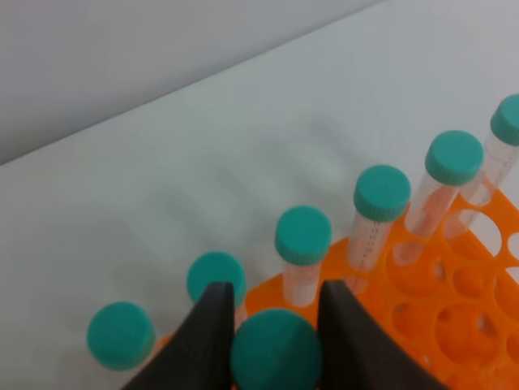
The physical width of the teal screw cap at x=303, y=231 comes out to 1.9 cm.
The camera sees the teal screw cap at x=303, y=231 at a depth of 17.4 cm.
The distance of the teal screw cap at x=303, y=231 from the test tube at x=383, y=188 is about 3.5 cm.
